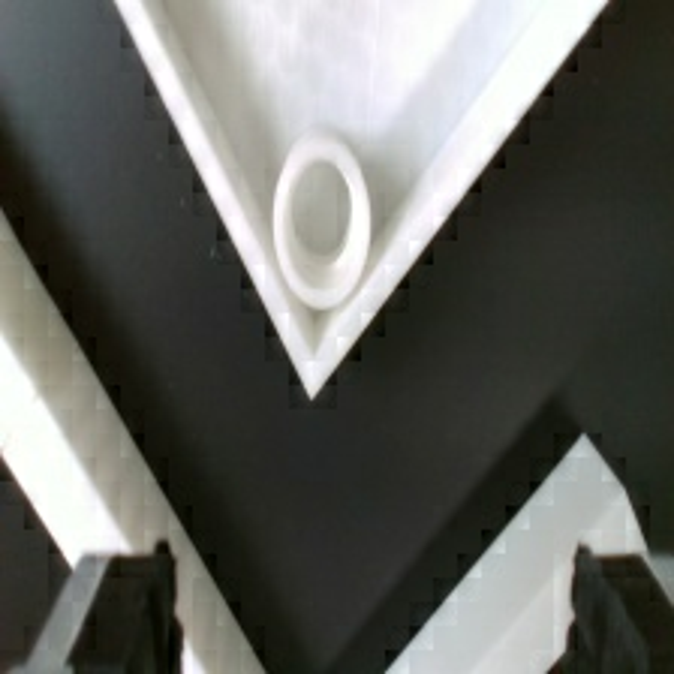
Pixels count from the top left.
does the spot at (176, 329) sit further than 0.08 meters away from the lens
Yes.
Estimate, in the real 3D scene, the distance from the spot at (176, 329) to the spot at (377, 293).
Approx. 0.080 meters.
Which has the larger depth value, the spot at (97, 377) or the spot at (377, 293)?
The spot at (97, 377).
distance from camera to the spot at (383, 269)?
Approx. 0.162 meters.
